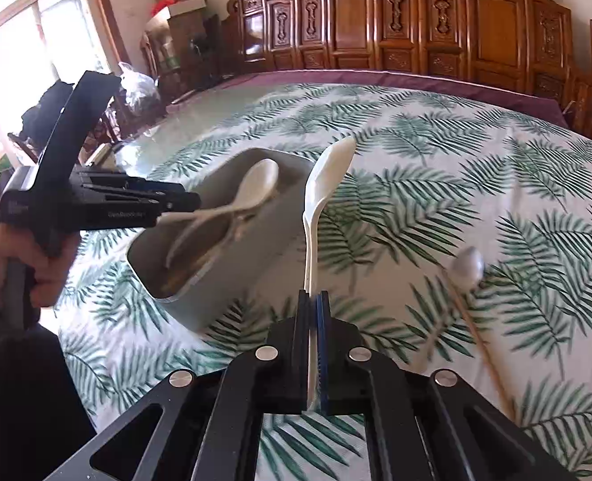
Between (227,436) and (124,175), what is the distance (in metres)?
0.254

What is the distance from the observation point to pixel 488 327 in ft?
0.553

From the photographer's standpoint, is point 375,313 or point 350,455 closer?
point 350,455

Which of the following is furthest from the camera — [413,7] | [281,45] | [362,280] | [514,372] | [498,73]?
[281,45]

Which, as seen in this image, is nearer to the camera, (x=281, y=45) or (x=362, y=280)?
(x=362, y=280)

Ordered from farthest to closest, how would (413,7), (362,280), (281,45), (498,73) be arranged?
1. (281,45)
2. (413,7)
3. (498,73)
4. (362,280)

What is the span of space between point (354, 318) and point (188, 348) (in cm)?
14.8

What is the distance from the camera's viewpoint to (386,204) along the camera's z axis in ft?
0.936

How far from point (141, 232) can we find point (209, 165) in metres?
0.222

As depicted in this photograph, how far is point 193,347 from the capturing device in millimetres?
221

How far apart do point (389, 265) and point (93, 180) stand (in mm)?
274

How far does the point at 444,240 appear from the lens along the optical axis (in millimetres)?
236

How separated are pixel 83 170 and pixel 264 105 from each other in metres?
0.520

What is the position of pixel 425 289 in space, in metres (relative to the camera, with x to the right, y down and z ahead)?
(0.108, 0.041, 0.209)

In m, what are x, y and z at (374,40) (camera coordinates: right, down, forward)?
(0.354, -0.935, 0.994)

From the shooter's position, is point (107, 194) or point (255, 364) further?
point (107, 194)

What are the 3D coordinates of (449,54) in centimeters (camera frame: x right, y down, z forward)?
(63.2, -78.3, 81.7)

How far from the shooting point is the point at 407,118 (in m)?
0.423

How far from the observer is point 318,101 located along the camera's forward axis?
1.821 ft

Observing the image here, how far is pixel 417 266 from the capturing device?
0.742 feet

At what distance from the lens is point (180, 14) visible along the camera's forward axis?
128.2 centimetres

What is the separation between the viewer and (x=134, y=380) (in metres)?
0.205

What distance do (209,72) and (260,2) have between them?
1.978 feet
